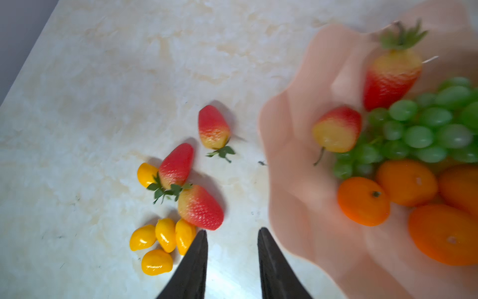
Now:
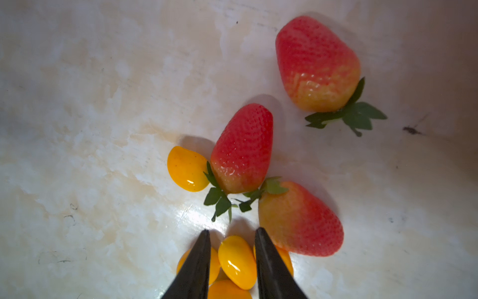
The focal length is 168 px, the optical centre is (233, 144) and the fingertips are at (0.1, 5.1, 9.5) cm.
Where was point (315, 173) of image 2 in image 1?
[216, 184]
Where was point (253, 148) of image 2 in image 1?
[178, 165]
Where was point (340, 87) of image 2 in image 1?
[215, 138]
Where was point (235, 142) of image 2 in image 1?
[171, 162]
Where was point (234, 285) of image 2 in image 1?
[162, 250]
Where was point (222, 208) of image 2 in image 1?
[158, 196]
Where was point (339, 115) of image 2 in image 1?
[218, 151]
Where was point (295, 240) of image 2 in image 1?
[191, 215]
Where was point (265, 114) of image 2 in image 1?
[189, 149]
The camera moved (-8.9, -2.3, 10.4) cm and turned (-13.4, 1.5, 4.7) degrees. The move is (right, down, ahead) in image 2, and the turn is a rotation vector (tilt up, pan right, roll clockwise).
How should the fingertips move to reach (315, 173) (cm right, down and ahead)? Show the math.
Match in image 1: (216, 184)
Lens distortion: small
Without the rotation = (216, 184) rotated by (13.4, -1.5, -4.7) degrees = (214, 145)
Shift in x = 214 − 315 = -101 px
Pixels from centre = 214 − 233 = -19 px
Depth = (focal length × move right − pixels from centre × move ahead) / shift = (168 × (-8.9) − (-19) × 10.4) / (-101) = (-1495.2 − (-197.6)) / (-101) = -1297.6 / (-101) = 12.8 cm
Right of the camera ≈ 6.4 cm
Down from the camera ≈ 2.1 cm
Offset = (right, down, depth) − fingertips = (6.4, 2.1, 12.8) − (0.1, 5.1, 9.5) = (6.3, -3.0, 3.3) cm
Between the fingers? no
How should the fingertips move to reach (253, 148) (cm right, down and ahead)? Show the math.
Match in image 1: (178, 165)
Lens distortion: small
Without the rotation = (178, 165) rotated by (13.4, -1.5, -4.7) degrees = (174, 130)
Shift in x = 174 − 253 = -79 px
Pixels from centre = 174 − 233 = -59 px
Depth = (focal length × move right − pixels from centre × move ahead) / shift = (168 × (-8.9) − (-59) × 10.4) / (-79) = (-1495.2 − (-613.6)) / (-79) = -881.6 / (-79) = 11.2 cm
Right of the camera = (x − centre x) × depth / focal length = (253 − 233) × 11.2 / 168 = 1.3 cm
Down from the camera = (y − centre y) × depth / focal length = (148 − 144) × 11.2 / 168 = 0.3 cm
Offset = (right, down, depth) − fingertips = (1.3, 0.3, 11.2) − (0.1, 5.1, 9.5) = (1.2, -4.8, 1.7) cm
Between the fingers? no
